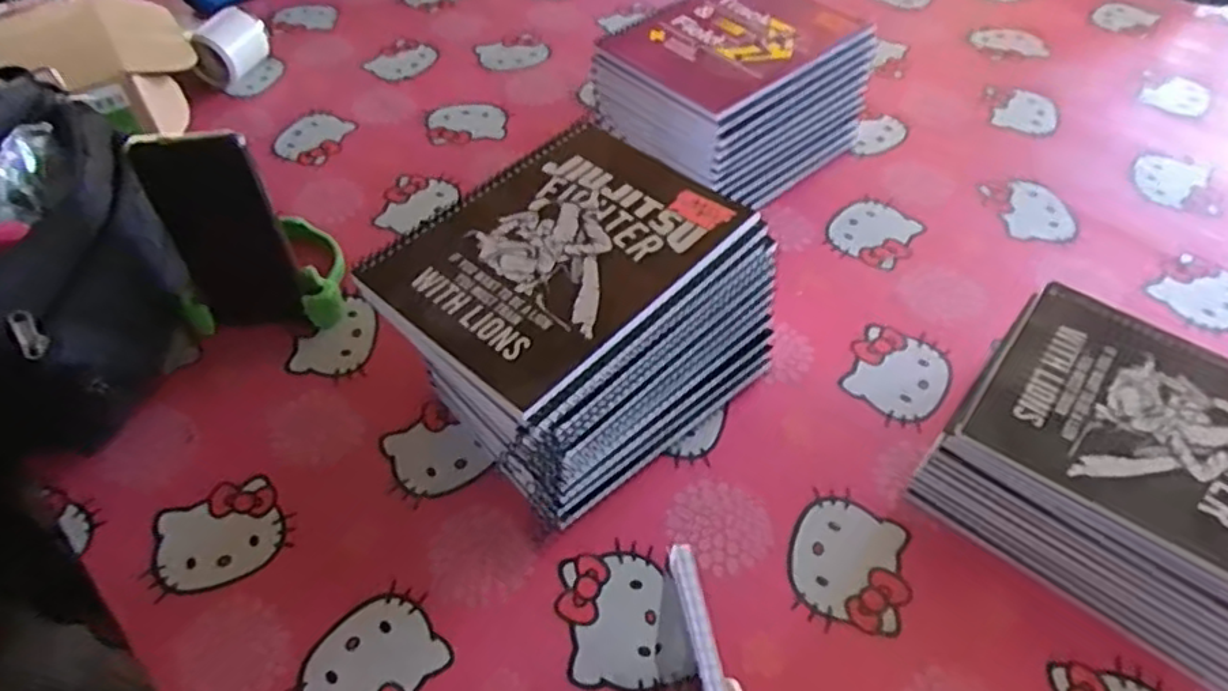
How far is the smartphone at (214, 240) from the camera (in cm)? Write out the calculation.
Edges: (177, 136), (272, 324)
Actual span across the line of sight ≈ 15.5 cm
Apparent span = sqrt((272 - 177)^2 + (324 - 136)^2) = 211 px
Focal length ≈ 770 px
Distance from the camera = focal length * actual span / apparent span = 770 * 15.5 / 211 = 56.6 cm
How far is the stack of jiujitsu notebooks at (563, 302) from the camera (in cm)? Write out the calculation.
Edges: (469, 431), (756, 211)
Actual span across the line of sight ≈ 24.0 cm
Apparent span = sqrt((756 - 469)^2 + (431 - 211)^2) = 362 px
Distance from the camera = focal length * actual span / apparent span = 770 * 24.0 / 362 = 51.0 cm
